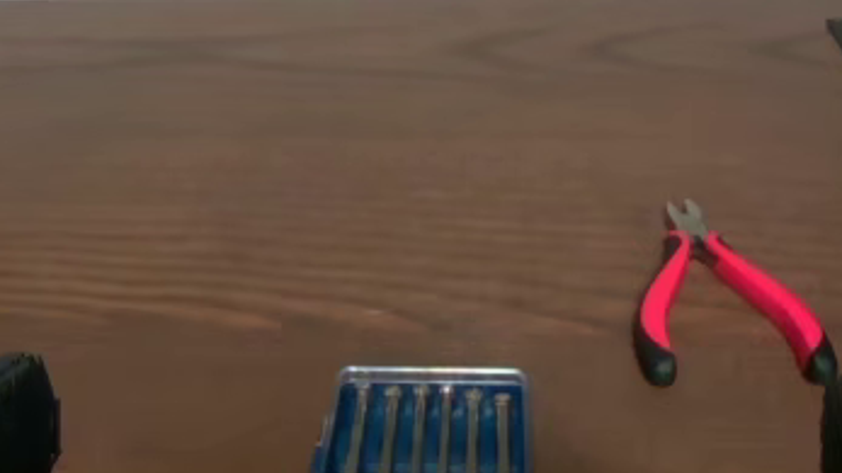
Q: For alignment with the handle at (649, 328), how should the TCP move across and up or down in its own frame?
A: 3.1 inches right, 5.2 inches down.
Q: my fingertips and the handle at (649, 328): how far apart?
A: 8.9 inches.
